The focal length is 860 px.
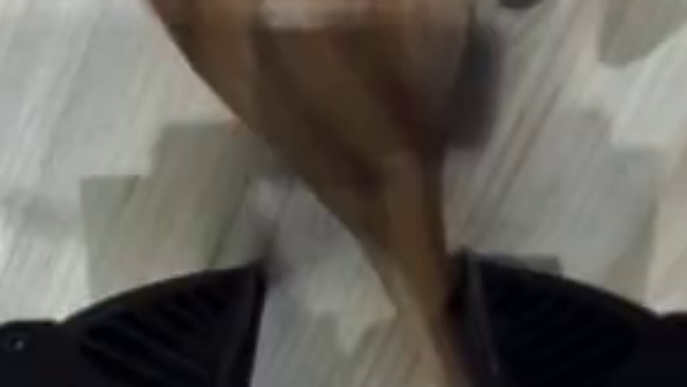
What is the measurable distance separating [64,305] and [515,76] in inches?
4.65

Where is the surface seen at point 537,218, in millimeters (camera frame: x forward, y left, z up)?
(207, -47, -6)

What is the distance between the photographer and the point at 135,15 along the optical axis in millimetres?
187

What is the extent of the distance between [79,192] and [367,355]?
79mm

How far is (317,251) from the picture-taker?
0.206 metres

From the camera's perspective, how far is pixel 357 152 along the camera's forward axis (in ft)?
0.641

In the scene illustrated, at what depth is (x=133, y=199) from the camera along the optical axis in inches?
7.82

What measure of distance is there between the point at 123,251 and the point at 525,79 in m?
0.101

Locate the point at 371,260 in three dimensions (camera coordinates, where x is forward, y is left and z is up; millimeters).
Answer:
(206, -7, -16)

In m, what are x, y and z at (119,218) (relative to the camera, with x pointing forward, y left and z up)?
(0.200, 0.052, -0.006)

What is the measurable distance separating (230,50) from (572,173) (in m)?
0.085

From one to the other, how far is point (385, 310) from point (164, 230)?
57 mm

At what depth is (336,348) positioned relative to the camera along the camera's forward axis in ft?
0.700

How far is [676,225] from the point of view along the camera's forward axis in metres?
0.211

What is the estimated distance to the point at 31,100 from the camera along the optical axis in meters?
0.191

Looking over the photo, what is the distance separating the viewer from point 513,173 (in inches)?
8.02

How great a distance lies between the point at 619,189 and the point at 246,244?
9.0cm

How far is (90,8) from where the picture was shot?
18.6 centimetres
